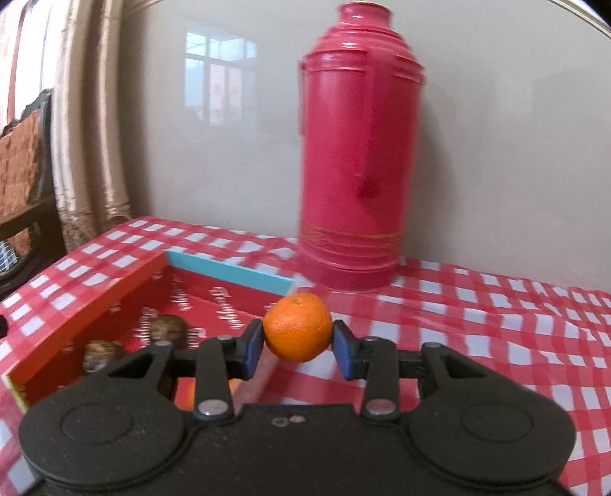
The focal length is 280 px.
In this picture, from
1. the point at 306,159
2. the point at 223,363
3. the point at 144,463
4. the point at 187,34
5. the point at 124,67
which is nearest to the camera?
the point at 144,463

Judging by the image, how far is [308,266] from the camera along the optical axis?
37.6cm

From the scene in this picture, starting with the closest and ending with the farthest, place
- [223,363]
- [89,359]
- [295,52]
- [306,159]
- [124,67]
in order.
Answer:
[223,363] < [89,359] < [306,159] < [295,52] < [124,67]

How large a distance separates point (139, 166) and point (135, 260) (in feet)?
1.062

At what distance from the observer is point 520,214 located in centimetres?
37.1

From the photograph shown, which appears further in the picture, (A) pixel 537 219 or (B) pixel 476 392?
(A) pixel 537 219

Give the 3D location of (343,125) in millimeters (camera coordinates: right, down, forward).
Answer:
(48, -140, 274)

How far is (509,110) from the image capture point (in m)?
0.309

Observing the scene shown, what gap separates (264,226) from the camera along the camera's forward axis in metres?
0.548

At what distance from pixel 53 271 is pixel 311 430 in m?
0.526

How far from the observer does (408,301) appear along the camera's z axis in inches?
12.87

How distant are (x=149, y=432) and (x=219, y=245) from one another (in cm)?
43.8

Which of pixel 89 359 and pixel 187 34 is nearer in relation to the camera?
pixel 89 359

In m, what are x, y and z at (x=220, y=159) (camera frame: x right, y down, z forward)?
(-0.150, -0.194, 0.518)

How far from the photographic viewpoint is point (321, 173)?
1.039ft

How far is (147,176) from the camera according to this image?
0.599m

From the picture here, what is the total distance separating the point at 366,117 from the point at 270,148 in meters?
0.269

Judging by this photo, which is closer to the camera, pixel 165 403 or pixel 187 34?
pixel 165 403

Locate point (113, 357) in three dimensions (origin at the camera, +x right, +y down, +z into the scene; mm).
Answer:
(-165, 88, 205)

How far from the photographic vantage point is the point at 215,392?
2.47 inches

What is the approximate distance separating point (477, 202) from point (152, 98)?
27.04 inches

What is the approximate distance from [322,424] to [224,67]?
0.567 m

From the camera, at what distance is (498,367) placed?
232 millimetres
